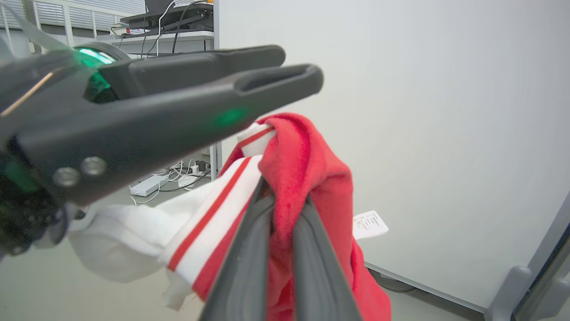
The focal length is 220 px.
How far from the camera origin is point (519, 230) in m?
0.474

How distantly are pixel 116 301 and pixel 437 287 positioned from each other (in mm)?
923

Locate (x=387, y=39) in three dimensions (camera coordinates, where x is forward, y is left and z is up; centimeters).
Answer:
(50.2, -24.4, 28.2)

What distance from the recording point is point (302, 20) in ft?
1.928

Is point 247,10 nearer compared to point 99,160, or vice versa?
point 99,160

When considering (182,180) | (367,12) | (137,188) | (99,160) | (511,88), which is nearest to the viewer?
(99,160)

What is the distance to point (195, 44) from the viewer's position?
100.8 cm

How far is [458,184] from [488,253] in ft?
0.651

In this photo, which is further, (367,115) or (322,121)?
(322,121)

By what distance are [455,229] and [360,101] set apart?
410 mm

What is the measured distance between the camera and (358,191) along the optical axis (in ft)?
2.108

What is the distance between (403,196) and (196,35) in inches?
38.73

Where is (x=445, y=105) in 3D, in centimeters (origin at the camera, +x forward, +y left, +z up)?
(48.3, -36.7, 12.2)

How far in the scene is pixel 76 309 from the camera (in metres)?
0.575

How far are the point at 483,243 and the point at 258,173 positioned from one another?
69.1 cm

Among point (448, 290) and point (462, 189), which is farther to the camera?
point (448, 290)

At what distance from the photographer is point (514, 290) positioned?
505 mm

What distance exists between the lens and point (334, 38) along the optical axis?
55.8cm

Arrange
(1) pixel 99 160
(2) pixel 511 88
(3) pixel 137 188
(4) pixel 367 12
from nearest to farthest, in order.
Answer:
(1) pixel 99 160 < (2) pixel 511 88 < (4) pixel 367 12 < (3) pixel 137 188

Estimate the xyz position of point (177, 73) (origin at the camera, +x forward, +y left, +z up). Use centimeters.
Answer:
(9.0, 4.4, 3.6)

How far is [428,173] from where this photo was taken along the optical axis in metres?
0.539

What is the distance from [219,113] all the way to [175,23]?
125.2 cm

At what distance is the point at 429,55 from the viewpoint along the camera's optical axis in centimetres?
47.1
